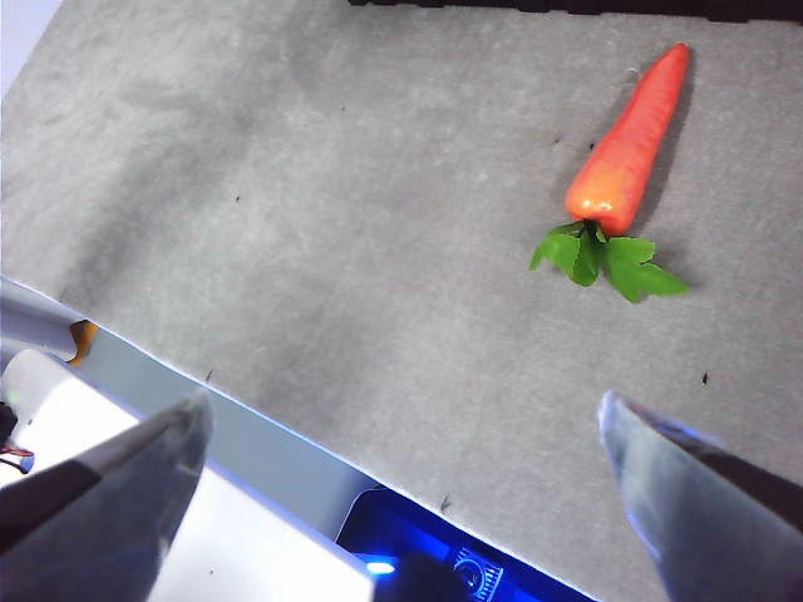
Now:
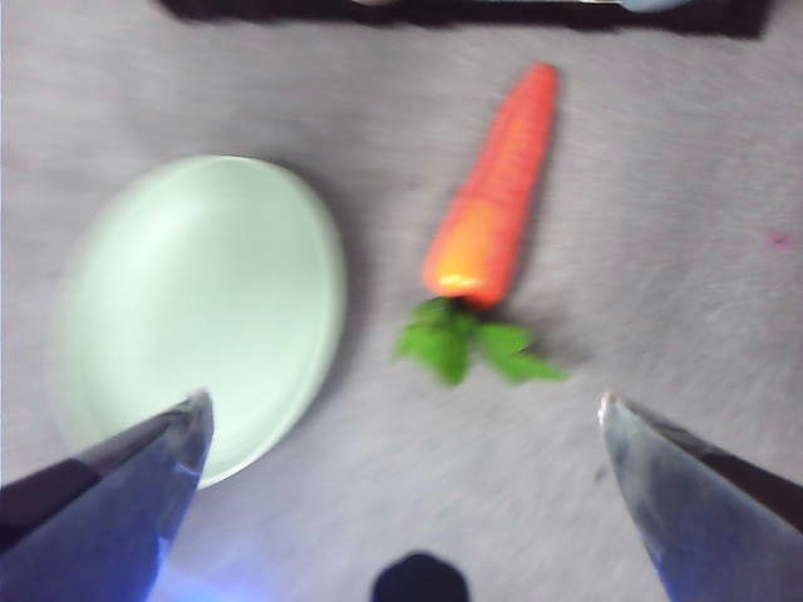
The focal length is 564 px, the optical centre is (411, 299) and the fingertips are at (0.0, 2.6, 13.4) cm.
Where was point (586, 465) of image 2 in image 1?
[692, 371]
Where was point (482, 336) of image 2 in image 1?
[613, 251]
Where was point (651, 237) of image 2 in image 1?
[768, 189]
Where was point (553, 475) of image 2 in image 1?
[663, 377]
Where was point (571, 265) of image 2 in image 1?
[692, 208]
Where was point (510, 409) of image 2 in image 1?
[628, 321]
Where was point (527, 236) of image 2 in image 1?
[654, 183]
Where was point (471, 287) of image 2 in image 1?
[605, 212]
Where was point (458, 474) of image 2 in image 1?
[575, 371]
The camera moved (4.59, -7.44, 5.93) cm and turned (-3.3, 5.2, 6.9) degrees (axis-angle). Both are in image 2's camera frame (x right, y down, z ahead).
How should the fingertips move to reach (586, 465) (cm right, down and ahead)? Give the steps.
In image 1: (692, 371)
Lens distortion: small
Corrected for the turn = (692, 371) rotated by (3.3, -5.2, -6.9) degrees = (634, 306)
Disparity in y = 306 - 465 = -159 px
Pixels from centre = 306 - 299 = 7 px
Depth = (focal length * move down - pixels from centre * move ahead) / disparity = (564 * (-7.44) - 7 * 5.93) / (-159) = (-4196.16 - 41.51) / (-159) = -4237.67 / (-159) = 26.7 cm
Right of the camera = (x - centre x) * depth / focal length = (586 - 411) * 26.7 / 564 = 8.3 cm
Down from the camera = (y - centre y) * depth / focal length = (465 - 299) * 26.7 / 564 = 7.9 cm
From the fingertips = (right, down, depth) - fingertips = (8.3, 7.9, 26.7) - (0.0, 2.6, 13.4) = (8.3, 5.3, 13.3) cm
Between the fingers? no
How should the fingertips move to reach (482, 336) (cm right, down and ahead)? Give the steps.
In image 1: (613, 251)
Lens distortion: small
Corrected for the turn = (613, 251) rotated by (3.3, -5.2, -6.9) degrees = (549, 199)
Disparity in y = 199 - 336 = -137 px
Pixels from centre = 199 - 299 = -100 px
Depth = (focal length * move down - pixels from centre * move ahead) / disparity = (564 * (-7.44) - (-100) * 5.93) / (-137) = (-4196.16 - (-593)) / (-137) = -3603.16 / (-137) = 26.3 cm
Right of the camera = (x - centre x) * depth / focal length = (482 - 411) * 26.3 / 564 = 3.3 cm
Down from the camera = (y - centre y) * depth / focal length = (336 - 299) * 26.3 / 564 = 1.7 cm
From the fingertips = (right, down, depth) - fingertips = (3.3, 1.7, 26.3) - (0.0, 2.6, 13.4) = (3.3, -0.9, 12.9) cm
Between the fingers? no
